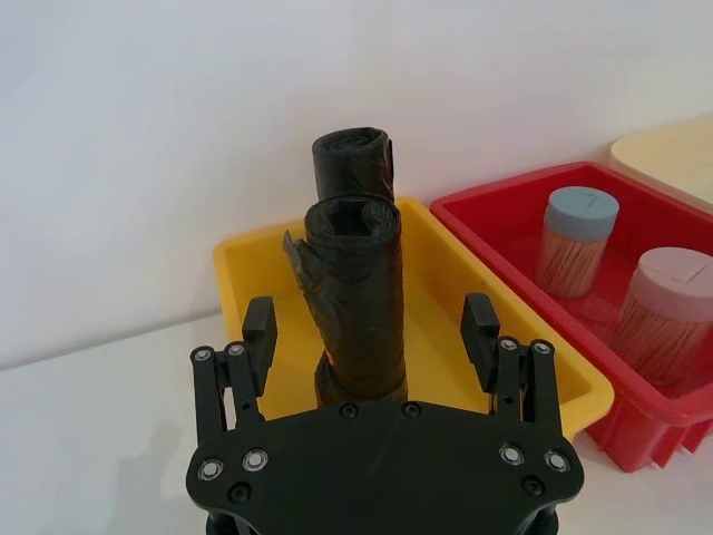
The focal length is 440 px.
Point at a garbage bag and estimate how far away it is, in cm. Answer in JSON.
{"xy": [357, 290], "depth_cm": 17.9}
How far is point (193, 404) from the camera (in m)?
0.321
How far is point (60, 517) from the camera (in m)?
0.258
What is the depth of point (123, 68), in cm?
26.0
